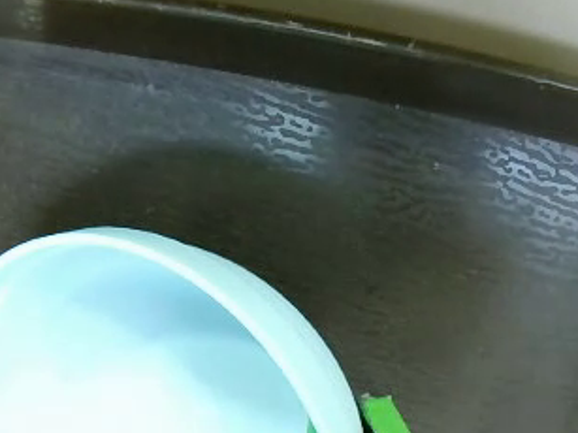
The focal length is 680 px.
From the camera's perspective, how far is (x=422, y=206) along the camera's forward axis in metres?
0.167

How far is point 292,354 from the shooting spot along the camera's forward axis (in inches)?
4.72

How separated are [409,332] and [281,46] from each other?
0.085 meters

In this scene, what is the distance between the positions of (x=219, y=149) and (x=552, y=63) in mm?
84

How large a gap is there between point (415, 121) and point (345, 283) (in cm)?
4.6

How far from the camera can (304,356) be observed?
4.79 inches

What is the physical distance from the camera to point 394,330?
180 millimetres

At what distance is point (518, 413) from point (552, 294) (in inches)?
1.55

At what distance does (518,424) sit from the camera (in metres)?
0.186

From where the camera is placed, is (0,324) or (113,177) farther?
(113,177)

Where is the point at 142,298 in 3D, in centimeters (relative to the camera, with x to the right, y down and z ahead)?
(-3.7, 2.0, 16.7)

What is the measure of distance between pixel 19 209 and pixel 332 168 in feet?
0.290

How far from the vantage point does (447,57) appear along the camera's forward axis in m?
0.130

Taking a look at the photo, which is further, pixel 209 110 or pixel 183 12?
pixel 209 110

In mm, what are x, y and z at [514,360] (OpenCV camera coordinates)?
(62, 40, 179)

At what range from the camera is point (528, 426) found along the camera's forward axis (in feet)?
0.610

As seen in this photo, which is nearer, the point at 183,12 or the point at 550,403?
the point at 183,12

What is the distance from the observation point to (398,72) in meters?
0.140

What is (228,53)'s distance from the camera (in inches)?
5.94

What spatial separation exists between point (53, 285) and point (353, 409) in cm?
7.6

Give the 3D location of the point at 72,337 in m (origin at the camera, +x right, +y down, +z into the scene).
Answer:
(-0.055, 0.030, 0.164)
